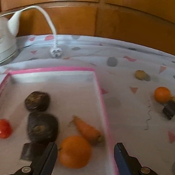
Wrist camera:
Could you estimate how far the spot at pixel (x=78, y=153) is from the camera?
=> 120 mm
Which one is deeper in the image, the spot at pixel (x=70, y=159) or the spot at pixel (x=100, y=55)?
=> the spot at pixel (x=100, y=55)
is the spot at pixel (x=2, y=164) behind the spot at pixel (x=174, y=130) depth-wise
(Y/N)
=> N
